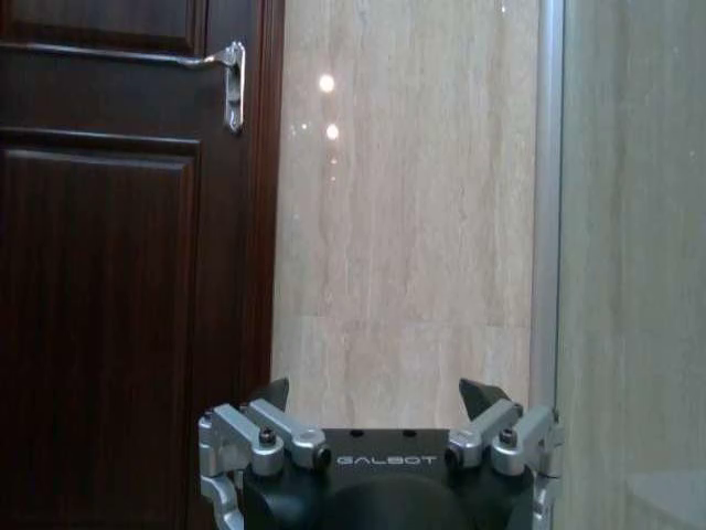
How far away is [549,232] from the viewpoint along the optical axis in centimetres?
67.5

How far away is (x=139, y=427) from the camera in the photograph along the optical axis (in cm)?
74.7

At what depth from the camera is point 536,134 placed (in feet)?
2.339

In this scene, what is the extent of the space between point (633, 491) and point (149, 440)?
0.869 metres

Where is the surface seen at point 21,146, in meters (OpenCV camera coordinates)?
(-0.708, -0.193, 0.743)

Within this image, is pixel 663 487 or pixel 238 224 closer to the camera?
pixel 663 487

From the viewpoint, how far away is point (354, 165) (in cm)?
69.0

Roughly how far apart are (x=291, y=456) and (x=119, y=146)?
2.720ft

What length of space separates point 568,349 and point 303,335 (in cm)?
49.1

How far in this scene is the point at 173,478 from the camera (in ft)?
2.457

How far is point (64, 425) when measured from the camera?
73.7cm

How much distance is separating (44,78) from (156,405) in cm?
57.2

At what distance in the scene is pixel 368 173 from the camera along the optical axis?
0.692 m

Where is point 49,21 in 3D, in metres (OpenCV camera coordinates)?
(-0.659, -0.395, 0.755)

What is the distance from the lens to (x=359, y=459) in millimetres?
133

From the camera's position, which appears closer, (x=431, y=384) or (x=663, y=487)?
(x=663, y=487)

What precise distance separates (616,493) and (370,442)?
0.575m

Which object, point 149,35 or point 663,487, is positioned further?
point 149,35

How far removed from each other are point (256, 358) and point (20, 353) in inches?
20.69

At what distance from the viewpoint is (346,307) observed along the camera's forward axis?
0.681 metres

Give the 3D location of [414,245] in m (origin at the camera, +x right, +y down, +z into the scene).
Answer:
(0.110, -0.034, 0.694)
